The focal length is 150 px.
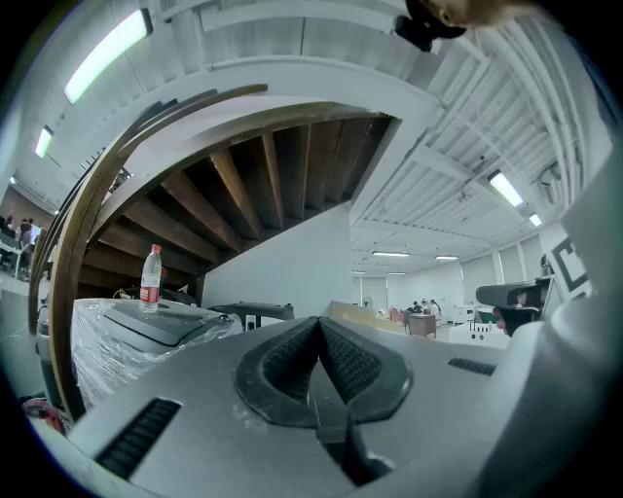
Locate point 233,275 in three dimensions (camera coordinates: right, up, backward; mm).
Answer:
(-900, -310, -1492)

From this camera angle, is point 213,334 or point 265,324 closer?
point 213,334

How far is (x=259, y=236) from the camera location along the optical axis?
59.94 inches

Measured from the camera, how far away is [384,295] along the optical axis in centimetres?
582.8

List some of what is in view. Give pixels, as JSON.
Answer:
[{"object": "wrapped machine", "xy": [147, 326]}]

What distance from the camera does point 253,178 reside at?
88.1cm

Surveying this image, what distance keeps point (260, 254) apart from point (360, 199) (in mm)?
1361

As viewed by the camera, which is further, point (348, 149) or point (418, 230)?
point (418, 230)

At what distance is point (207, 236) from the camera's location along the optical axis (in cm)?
108.9

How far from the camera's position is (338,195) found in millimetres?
1714

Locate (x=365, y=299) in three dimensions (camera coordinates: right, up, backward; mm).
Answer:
(2140, -2155, -5790)

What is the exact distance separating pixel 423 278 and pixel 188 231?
21.386 feet

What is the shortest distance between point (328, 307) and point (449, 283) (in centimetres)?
506.1

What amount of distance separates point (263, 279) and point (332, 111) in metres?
1.567

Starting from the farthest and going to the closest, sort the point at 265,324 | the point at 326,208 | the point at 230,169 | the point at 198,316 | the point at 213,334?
1. the point at 326,208
2. the point at 265,324
3. the point at 230,169
4. the point at 198,316
5. the point at 213,334

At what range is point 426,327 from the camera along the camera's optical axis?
10.769 ft

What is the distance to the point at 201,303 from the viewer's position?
1432mm

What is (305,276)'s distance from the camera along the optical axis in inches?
63.73
